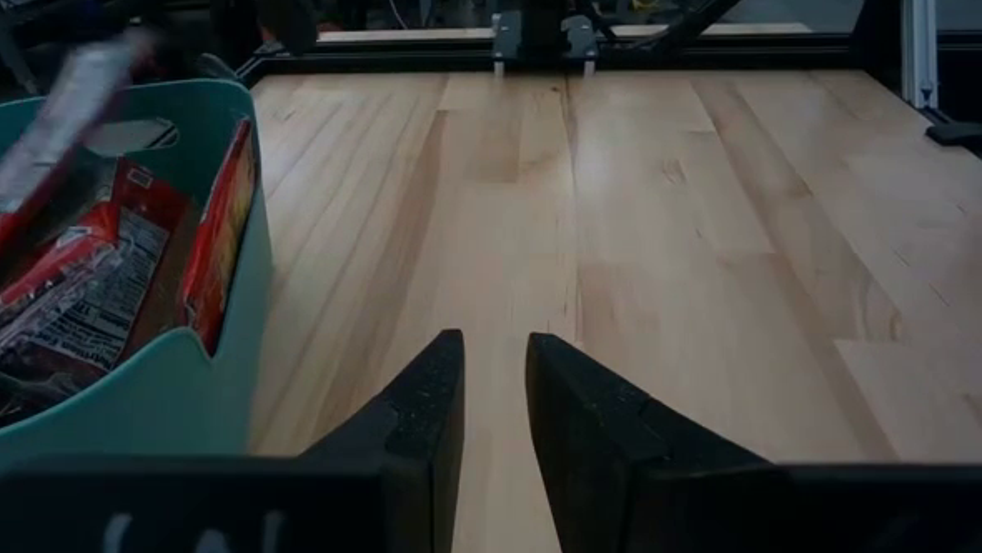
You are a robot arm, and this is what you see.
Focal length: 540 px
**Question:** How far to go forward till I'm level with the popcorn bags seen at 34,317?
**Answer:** 10 cm.

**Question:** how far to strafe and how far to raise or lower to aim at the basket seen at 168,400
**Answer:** Left: 11 cm, down: 5 cm.

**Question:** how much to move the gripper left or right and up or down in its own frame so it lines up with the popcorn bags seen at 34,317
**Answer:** Left: 18 cm, down: 4 cm.

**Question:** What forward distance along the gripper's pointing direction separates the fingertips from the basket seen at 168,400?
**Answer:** 6 cm.

